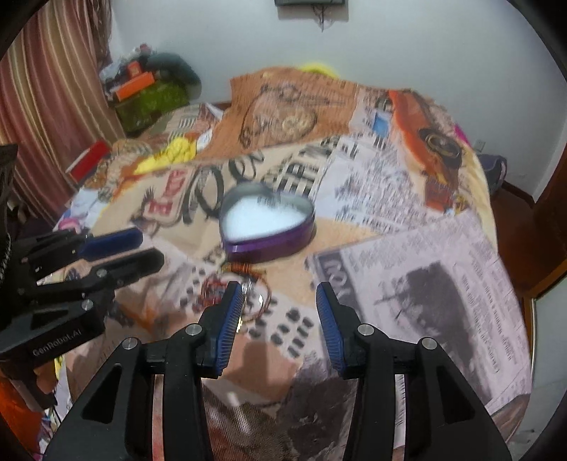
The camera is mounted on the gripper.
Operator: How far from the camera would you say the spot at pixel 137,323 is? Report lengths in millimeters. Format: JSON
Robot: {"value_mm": 166}
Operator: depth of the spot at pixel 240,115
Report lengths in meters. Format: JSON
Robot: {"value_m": 0.565}
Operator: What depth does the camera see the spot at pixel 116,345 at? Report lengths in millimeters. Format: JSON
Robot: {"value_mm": 149}
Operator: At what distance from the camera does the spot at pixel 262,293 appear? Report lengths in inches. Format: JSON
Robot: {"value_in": 7.3}
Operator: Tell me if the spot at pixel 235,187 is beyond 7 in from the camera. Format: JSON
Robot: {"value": true}
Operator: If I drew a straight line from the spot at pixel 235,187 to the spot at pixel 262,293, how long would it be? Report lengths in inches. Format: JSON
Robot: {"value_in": 5.0}
